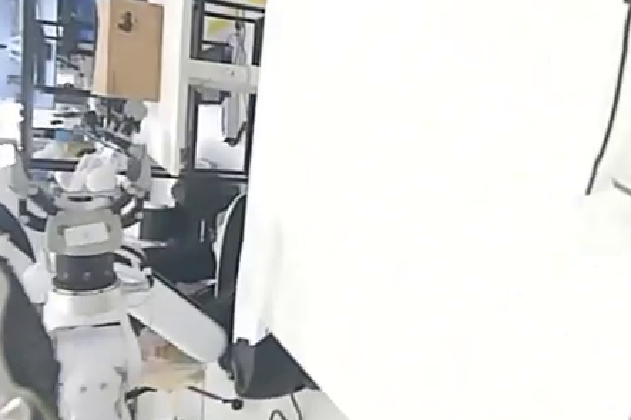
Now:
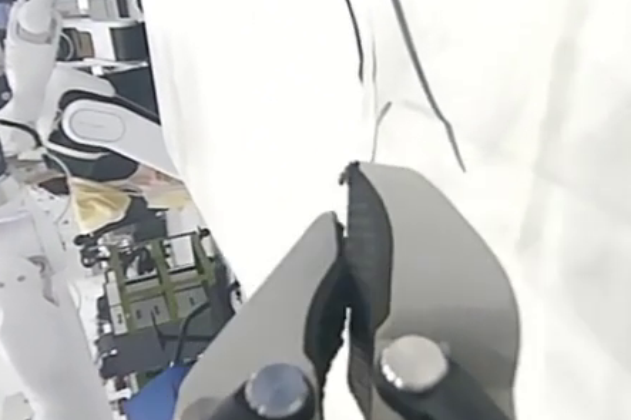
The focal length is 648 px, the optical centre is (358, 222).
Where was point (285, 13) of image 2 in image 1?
[488, 146]
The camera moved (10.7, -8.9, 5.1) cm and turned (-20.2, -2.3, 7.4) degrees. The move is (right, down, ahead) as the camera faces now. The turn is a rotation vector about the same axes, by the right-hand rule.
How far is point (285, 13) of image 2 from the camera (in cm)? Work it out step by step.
Same point in image 1: (488, 146)
Lens distortion: small
With the camera's turn undone = (488, 146) rotated by (20.2, 2.3, -7.4) degrees = (504, -129)
Parallax in x = 504 − 285 = 219 px
Pixels from centre = 504 − 358 = 146 px
Depth = (focal length × move right − pixels from centre × move ahead) / parallax = (648 × 10.7 − 146 × 5.1) / 219 = (6933.6 − 744.6) / 219 = 6189 / 219 = 28.3 cm
